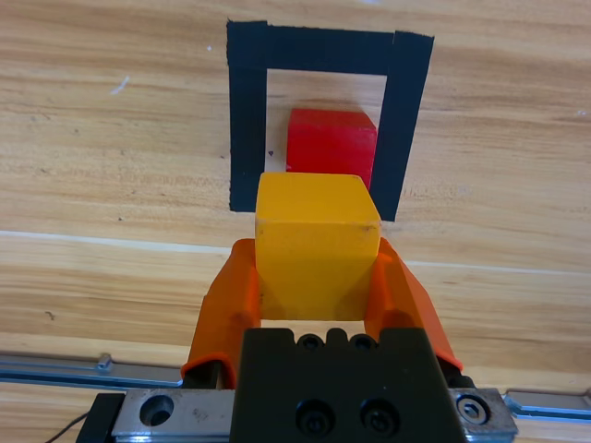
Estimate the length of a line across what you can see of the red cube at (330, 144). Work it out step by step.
True span ≈ 4.0 cm
Edge pixels: (288, 138), (374, 151)
Apparent span = √((374 - 288)² + (151 - 138)²) = 87 px
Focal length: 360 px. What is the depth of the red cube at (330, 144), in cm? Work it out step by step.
Depth = focal length × true span / apparent span = 360 × 4.0 / 87 = 16.6 cm
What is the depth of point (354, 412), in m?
0.065
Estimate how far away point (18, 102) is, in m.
0.199
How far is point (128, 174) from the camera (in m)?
0.216
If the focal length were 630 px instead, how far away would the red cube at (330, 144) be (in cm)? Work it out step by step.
Depth = focal length × true span / apparent span = 630 × 4.0 / 87 = 29.0 cm
